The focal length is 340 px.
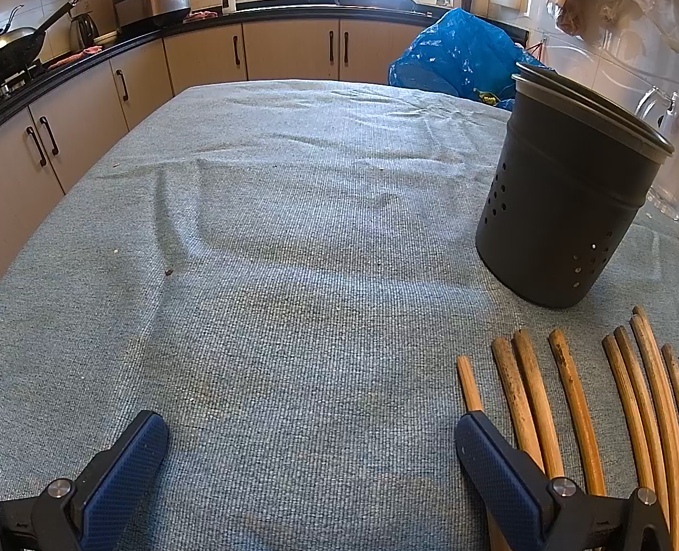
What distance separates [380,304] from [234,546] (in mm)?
109

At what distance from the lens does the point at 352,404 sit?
0.113 meters

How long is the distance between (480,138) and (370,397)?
0.272 m

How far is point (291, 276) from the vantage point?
0.152m

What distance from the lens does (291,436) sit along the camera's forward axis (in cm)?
10.4

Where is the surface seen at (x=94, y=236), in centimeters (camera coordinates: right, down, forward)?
(-14.7, -2.8, 16.8)

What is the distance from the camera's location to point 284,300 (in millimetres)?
143

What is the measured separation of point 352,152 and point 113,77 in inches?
44.55

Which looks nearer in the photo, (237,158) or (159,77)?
(237,158)

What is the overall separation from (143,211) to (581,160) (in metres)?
0.228

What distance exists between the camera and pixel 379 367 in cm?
12.4

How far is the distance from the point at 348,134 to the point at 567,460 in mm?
260

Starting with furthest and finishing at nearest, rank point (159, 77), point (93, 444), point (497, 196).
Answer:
point (159, 77), point (497, 196), point (93, 444)

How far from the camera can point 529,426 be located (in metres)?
0.104

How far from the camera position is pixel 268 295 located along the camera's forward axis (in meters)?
0.144

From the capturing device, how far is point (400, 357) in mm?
128

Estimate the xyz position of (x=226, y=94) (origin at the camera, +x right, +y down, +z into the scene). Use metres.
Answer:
(-0.123, -0.210, 0.336)

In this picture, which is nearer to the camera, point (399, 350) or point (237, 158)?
point (399, 350)

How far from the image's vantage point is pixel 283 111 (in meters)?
0.295

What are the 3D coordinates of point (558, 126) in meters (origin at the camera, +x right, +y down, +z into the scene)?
(0.084, -0.059, 0.102)

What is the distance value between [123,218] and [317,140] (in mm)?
151

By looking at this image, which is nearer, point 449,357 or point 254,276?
point 449,357

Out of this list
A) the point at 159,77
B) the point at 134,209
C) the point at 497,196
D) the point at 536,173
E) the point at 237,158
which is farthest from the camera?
the point at 159,77
